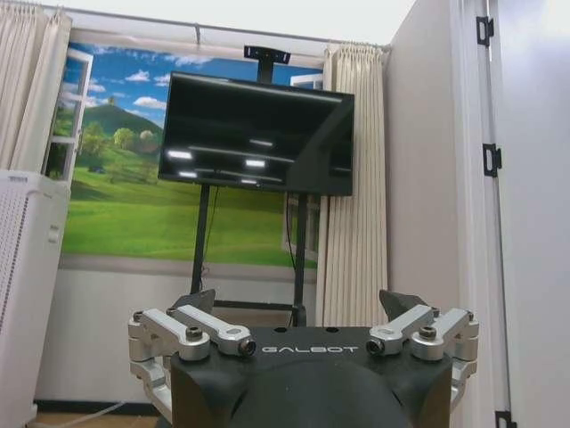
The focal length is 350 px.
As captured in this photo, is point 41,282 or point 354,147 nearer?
point 41,282

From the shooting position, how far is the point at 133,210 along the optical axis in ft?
6.245

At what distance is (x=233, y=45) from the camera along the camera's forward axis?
2.134 meters

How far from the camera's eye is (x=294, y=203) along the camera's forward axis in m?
1.996

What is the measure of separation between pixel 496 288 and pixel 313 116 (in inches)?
45.67

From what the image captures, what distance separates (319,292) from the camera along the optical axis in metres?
1.802

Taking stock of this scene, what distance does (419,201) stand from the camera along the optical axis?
1625 millimetres

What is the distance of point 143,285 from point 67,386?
60.4cm

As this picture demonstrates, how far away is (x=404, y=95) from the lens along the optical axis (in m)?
1.864

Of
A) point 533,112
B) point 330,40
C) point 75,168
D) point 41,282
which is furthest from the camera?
point 330,40

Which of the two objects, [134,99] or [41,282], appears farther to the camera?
[134,99]

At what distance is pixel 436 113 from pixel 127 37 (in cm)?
181.0

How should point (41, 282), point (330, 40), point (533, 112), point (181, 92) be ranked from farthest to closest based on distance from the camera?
point (330, 40), point (181, 92), point (41, 282), point (533, 112)

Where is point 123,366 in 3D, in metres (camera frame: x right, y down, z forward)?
(-0.770, 0.730, 1.697)

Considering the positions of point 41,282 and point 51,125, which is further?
point 51,125

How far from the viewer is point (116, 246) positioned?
186.3cm

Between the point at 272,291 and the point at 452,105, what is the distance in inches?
48.72

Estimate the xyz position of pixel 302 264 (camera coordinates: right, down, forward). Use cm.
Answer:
(11.3, 24.4, 182.6)

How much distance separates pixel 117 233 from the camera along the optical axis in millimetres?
1875

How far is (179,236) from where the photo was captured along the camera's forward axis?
1904mm

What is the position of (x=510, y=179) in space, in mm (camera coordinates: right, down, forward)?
(850, -141, 1278)

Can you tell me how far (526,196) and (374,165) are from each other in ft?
2.621

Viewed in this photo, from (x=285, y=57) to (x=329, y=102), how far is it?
372 millimetres
